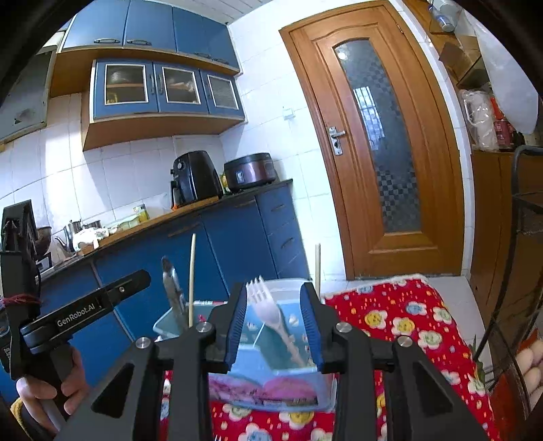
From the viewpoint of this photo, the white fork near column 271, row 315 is 0.203 m away.
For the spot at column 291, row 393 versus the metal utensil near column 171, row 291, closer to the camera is the spot at column 291, row 393.
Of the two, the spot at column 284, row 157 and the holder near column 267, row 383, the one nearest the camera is the holder near column 267, row 383.
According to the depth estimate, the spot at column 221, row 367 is 0.067 m from the camera.
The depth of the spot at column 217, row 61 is 1.033 m.
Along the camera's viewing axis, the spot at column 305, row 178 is 1.354 m out.
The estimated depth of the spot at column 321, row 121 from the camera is 1.140 m.
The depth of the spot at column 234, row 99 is 1.288 m.
